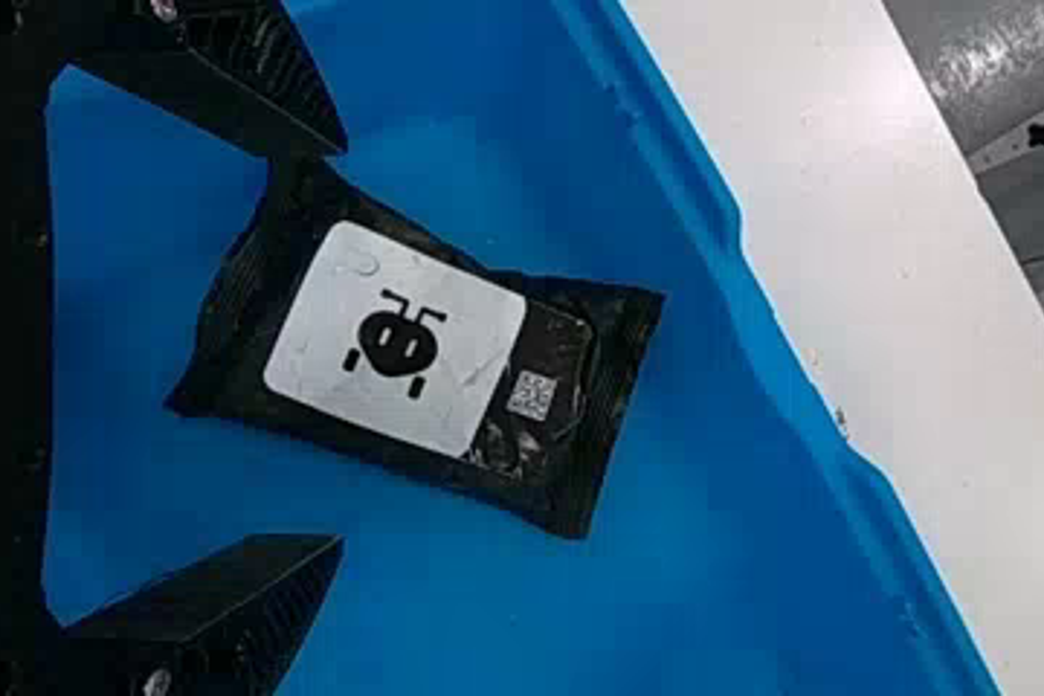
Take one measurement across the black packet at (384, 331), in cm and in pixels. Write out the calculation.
Real span: about 13.2 cm
Opposite edges: (219, 277), (621, 410)
Apparent span = sqrt((621 - 219)^2 + (410 - 277)^2) = 423 px
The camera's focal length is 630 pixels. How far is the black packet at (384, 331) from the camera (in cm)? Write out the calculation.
Depth = focal length * real span / apparent span = 630 * 13.2 / 423 = 19.7 cm
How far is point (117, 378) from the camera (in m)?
0.196
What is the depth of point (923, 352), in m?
0.298
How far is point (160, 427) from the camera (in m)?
0.198
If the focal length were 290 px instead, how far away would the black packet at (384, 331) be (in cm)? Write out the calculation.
Depth = focal length * real span / apparent span = 290 * 13.2 / 423 = 9.0 cm
